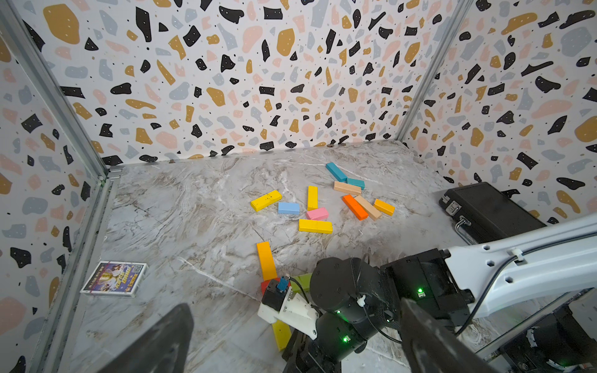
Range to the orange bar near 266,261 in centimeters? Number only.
47.5

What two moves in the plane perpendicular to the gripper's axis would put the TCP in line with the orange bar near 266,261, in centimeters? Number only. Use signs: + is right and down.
[-6.3, 25.3]

